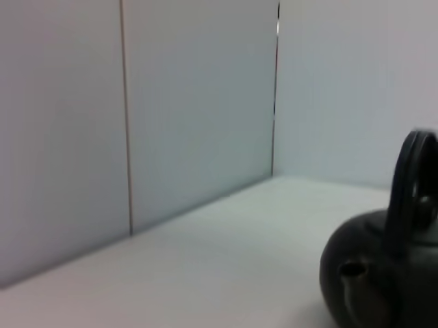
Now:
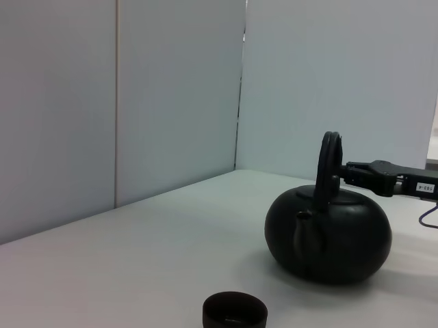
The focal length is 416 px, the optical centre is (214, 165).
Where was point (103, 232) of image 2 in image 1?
[112, 273]
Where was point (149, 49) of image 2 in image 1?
[164, 38]
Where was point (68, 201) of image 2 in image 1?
[68, 233]
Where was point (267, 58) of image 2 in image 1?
[306, 44]
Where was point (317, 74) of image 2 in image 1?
[370, 59]
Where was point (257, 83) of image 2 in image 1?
[296, 74]
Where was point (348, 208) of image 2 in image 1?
out of view
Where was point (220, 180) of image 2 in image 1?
[256, 191]
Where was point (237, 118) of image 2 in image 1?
[273, 117]
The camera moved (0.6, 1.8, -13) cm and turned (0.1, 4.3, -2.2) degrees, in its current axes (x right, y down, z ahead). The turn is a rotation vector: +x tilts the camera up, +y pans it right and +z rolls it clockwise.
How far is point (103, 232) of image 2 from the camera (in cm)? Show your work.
Same point in image 1: (112, 273)
Lens distortion: small
Without the rotation = (112, 273) rotated by (-0.1, -4.3, 2.2) degrees = (74, 271)
Parallax in y = 271 - 232 = 39 px
Pixels from centre = 271 - 165 = 106 px
Depth = (focal length · move down - pixels from centre · move ahead) / parallax = (416 · 1.8 - 106 · (-13)) / 39 = (748.8 - (-1378)) / 39 = 2126.8 / 39 = 54.5 cm
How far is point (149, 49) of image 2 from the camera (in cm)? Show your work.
Same point in image 1: (164, 38)
Lens distortion: small
Without the rotation = (164, 38) rotated by (-0.1, -4.3, 2.2) degrees = (137, 35)
Parallax in y = 35 - 49 = -14 px
Pixels from centre = 35 - 165 = -130 px
Depth = (focal length · move down - pixels from centre · move ahead) / parallax = (416 · 1.8 - (-130) · (-13)) / (-14) = (748.8 - 1690) / (-14) = -941.2 / (-14) = 67.2 cm
